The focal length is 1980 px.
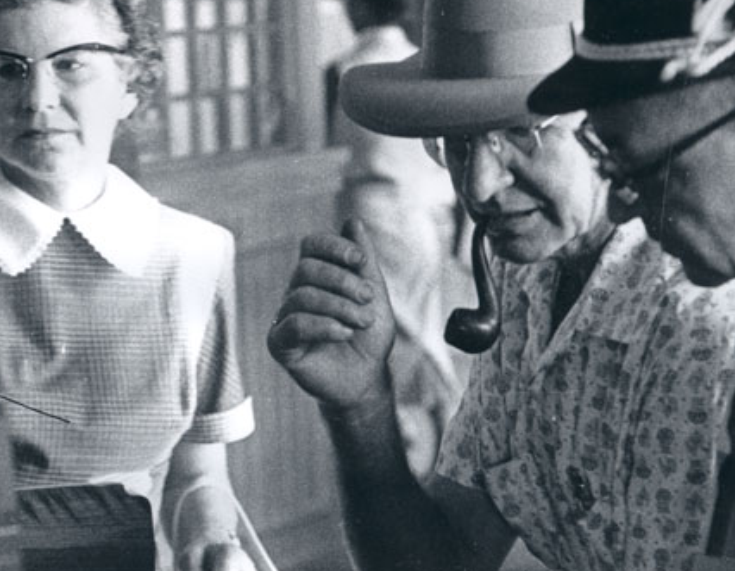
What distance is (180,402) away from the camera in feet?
6.03

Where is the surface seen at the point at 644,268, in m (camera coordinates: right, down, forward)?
(0.24, -0.02, 1.68)

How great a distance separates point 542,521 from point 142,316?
41 cm

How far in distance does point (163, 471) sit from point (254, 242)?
0.79 ft

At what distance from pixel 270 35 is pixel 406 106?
0.18 meters

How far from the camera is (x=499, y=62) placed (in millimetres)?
1628

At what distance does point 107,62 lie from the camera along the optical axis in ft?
5.86

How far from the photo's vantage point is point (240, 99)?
182cm

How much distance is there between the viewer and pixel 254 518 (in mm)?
1850

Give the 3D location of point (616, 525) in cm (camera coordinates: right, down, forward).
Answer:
(22, 21, 172)

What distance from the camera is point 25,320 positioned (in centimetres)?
180

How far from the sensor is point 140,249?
5.97 feet

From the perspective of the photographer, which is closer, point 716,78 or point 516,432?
point 716,78

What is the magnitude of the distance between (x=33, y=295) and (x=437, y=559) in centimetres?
43

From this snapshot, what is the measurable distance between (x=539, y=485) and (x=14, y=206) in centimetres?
53

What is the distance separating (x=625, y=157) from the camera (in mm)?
1430

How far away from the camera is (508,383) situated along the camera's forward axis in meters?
1.78

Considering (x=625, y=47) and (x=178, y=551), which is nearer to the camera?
(x=625, y=47)

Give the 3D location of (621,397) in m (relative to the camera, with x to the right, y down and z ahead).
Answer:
(0.22, 0.10, 1.72)

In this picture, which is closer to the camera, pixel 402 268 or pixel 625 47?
pixel 625 47

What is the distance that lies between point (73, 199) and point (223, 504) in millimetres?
310
